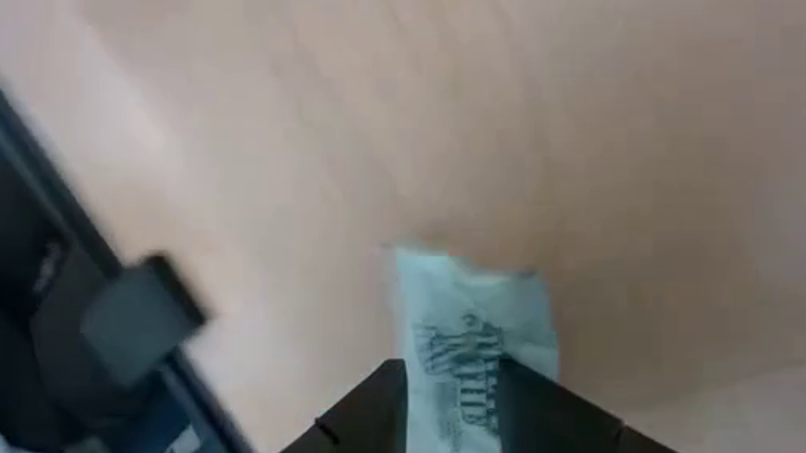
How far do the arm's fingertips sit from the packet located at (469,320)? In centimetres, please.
Approx. 1.3 centimetres
